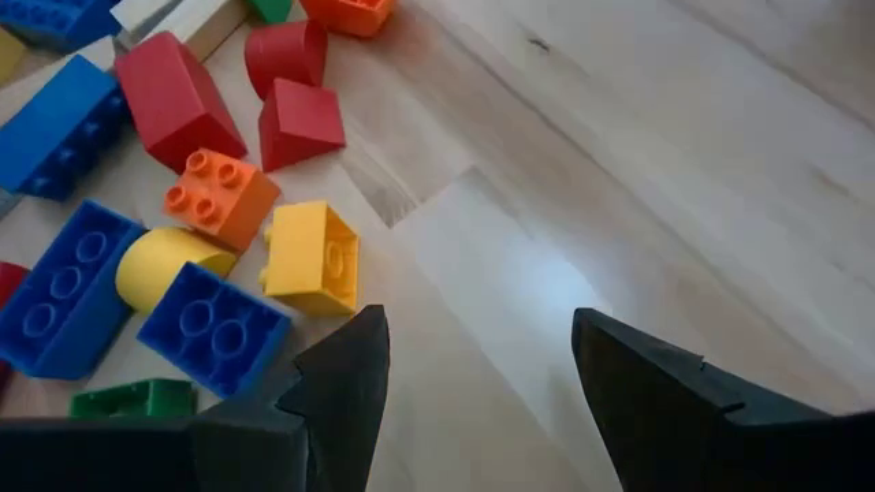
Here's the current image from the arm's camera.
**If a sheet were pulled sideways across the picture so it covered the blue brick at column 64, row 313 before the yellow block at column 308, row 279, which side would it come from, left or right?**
left

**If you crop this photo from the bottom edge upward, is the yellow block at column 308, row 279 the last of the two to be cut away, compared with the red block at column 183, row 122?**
no

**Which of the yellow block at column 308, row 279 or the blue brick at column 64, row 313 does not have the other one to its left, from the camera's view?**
the blue brick

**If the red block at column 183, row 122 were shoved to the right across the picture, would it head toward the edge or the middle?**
the middle

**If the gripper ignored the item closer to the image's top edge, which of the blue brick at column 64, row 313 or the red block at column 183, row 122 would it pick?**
the blue brick

